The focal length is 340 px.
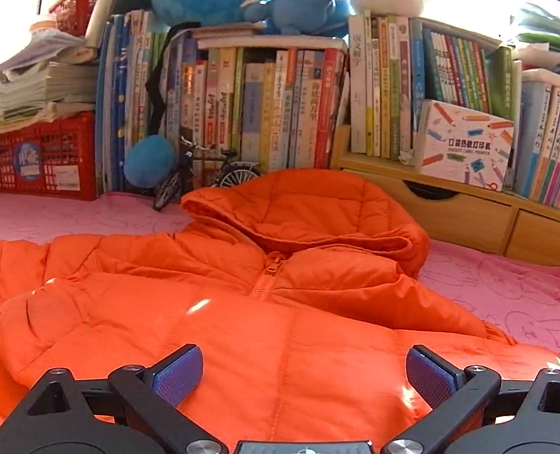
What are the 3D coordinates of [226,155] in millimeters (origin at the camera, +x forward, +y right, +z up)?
(479, -77, 103)

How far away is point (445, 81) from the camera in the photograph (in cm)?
40.7

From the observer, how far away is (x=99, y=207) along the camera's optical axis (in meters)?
0.46

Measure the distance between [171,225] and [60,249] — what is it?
0.16 m

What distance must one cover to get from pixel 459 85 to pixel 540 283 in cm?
28.8

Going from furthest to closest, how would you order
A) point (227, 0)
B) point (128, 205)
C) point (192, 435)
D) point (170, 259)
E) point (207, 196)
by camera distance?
point (128, 205) > point (227, 0) > point (207, 196) > point (170, 259) > point (192, 435)

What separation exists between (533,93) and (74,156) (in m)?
0.68

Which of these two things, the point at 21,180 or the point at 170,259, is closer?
the point at 170,259

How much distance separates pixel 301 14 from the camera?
1.299ft

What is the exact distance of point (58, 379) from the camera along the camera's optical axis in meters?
0.07

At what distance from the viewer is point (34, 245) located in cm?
26.9

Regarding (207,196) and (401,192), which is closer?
(207,196)

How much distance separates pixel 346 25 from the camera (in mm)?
418

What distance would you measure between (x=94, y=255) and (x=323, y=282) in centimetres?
19.6

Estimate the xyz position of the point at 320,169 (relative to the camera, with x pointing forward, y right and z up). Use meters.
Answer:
(0.415, 0.049, 0.071)

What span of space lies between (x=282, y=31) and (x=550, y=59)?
368 millimetres

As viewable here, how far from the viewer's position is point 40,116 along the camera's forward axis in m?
0.38

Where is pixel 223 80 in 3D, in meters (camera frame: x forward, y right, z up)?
(0.445, -0.081, 0.207)

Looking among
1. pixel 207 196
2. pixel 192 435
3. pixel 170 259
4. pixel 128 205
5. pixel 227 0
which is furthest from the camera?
pixel 128 205

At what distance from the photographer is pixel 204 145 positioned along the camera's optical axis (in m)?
0.48

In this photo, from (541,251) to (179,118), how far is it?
1.775ft

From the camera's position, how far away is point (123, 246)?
28.4cm
